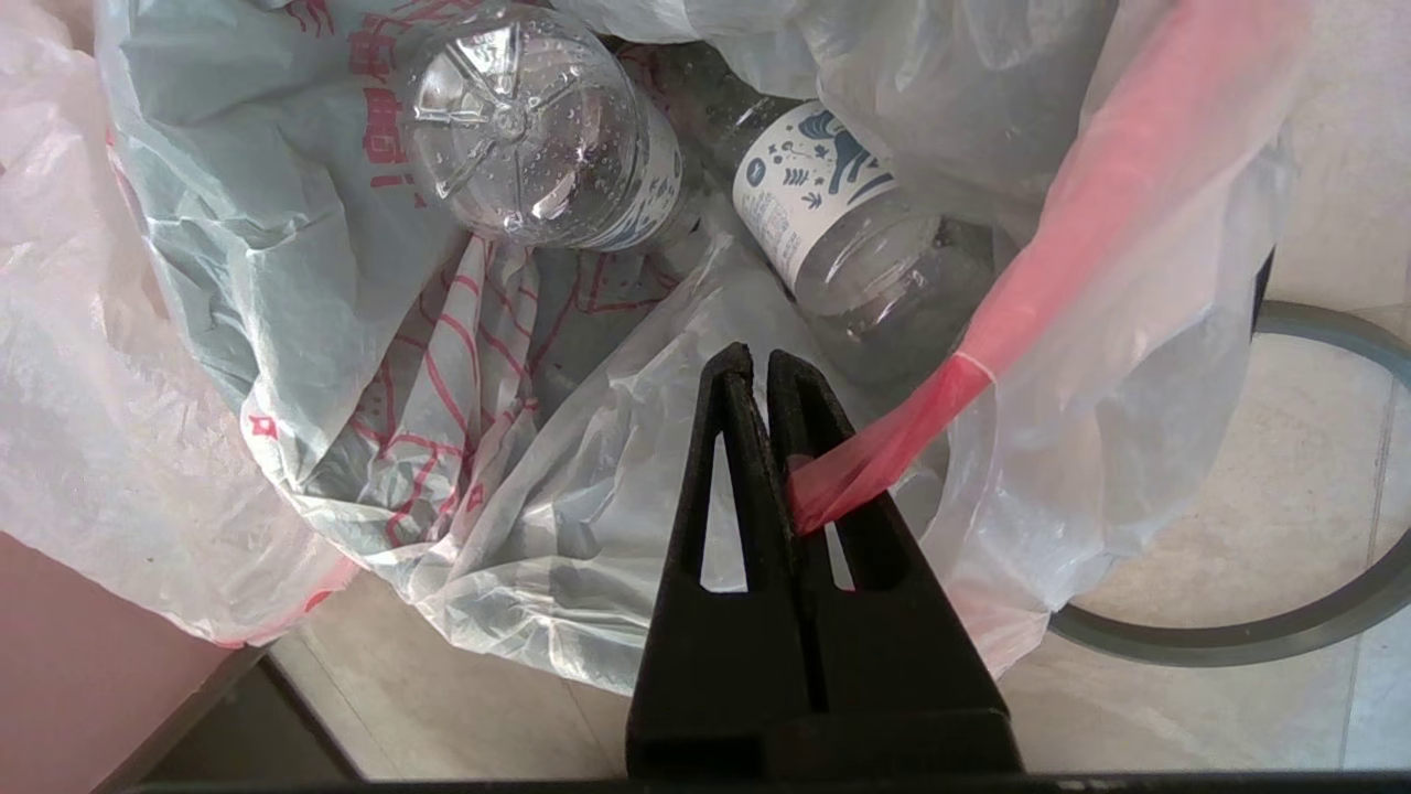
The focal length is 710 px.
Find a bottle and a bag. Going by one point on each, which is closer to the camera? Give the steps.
Bottle: at (541, 141), depth ≈ 19.0 cm
Bag: at (458, 373), depth ≈ 21.9 cm
Depths: 19.0 < 21.9
Closer: bottle
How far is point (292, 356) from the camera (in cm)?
18.6
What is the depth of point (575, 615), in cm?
19.9
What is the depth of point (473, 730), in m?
0.77
